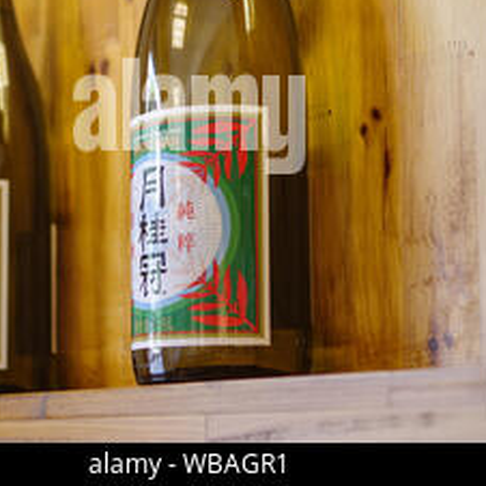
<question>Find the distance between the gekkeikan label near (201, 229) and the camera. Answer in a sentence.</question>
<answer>Relative to the camera, the gekkeikan label near (201, 229) sits at a depth of 1262 mm.</answer>
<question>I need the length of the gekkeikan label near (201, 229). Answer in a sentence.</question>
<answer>At its longest, the gekkeikan label near (201, 229) measures roughly 145 mm.</answer>
